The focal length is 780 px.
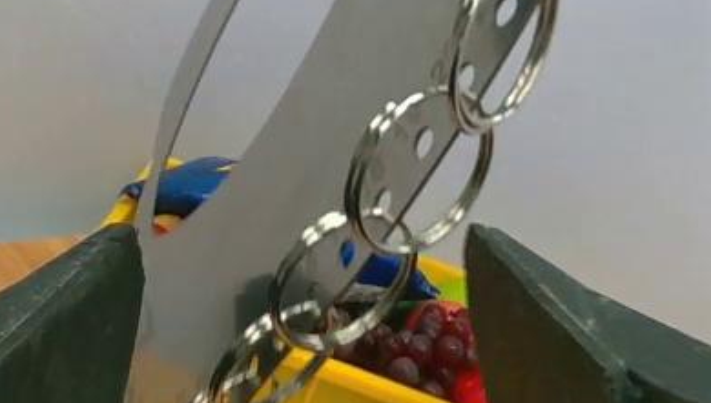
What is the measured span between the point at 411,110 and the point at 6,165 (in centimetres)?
58.9

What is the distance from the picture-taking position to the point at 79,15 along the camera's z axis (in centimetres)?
62.2

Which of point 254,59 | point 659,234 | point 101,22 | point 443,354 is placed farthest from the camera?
point 254,59

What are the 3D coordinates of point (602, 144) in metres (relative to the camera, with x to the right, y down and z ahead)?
(0.227, -0.053, 0.735)

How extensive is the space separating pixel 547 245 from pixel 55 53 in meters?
0.484

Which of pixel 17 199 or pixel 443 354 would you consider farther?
pixel 17 199

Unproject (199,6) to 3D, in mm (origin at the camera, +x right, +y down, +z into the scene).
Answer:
(-144, -180, 706)

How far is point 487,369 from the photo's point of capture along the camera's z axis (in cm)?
14.0

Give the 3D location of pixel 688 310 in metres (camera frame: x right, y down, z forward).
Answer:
(0.286, 0.093, 0.697)

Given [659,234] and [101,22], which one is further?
[659,234]

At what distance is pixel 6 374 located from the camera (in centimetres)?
8.3

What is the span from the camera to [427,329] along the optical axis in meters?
0.598

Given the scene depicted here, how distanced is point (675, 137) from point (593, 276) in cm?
14.7

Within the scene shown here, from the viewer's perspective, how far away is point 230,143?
828mm

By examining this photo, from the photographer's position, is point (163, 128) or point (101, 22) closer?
point (101, 22)

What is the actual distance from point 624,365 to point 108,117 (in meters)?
0.669

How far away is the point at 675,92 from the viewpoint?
69.3cm

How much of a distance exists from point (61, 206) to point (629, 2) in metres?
0.552

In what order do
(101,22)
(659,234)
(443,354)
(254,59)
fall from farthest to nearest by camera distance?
(254,59) → (659,234) → (101,22) → (443,354)

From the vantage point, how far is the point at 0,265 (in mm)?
593

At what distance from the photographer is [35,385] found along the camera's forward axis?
91 mm

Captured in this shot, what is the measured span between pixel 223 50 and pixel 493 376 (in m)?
0.659

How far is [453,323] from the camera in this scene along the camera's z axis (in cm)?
60.2
